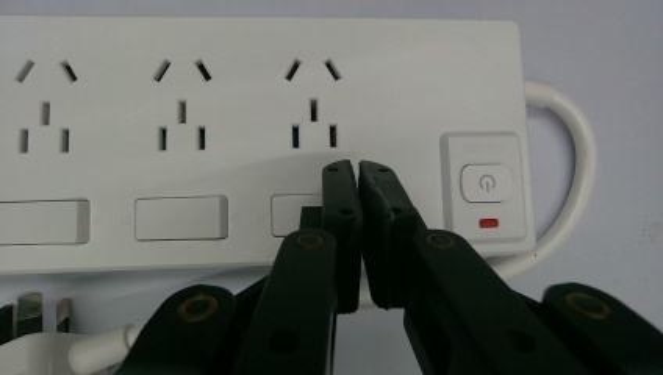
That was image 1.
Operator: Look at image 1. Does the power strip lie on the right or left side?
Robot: Left.
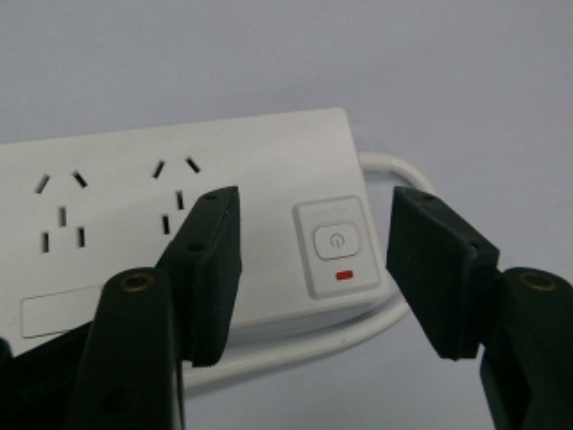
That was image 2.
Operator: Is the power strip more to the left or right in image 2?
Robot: Left.
